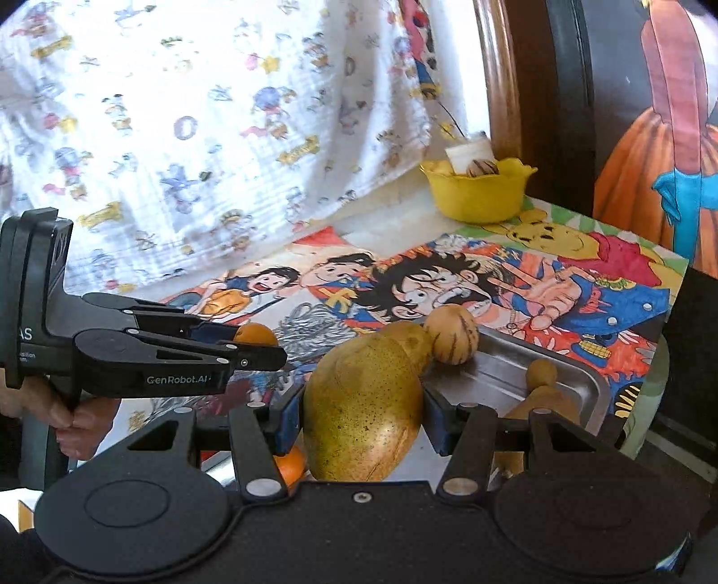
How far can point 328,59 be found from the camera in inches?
15.77

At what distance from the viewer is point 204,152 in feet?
1.24

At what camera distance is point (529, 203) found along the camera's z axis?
604mm

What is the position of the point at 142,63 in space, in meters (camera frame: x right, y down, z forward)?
(-0.296, -0.330, 0.281)

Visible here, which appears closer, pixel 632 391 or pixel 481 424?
pixel 481 424

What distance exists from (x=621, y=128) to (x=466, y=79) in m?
0.39

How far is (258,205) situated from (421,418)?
1.384ft

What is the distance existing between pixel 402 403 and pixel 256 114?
44.1 centimetres

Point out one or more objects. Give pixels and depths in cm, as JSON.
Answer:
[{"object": "mango", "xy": [364, 404], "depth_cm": 10.9}]

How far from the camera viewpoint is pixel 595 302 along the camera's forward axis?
30.8 cm

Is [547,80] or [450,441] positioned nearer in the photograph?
[450,441]

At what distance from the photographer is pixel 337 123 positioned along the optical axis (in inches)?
18.72

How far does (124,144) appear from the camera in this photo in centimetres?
31.8

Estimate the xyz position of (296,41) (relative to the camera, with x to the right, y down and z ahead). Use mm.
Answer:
(-97, -390, 364)

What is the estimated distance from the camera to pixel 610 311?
0.952 ft

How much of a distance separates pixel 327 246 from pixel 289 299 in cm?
18.1

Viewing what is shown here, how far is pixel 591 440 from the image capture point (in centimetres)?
6.4

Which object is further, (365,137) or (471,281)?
(365,137)
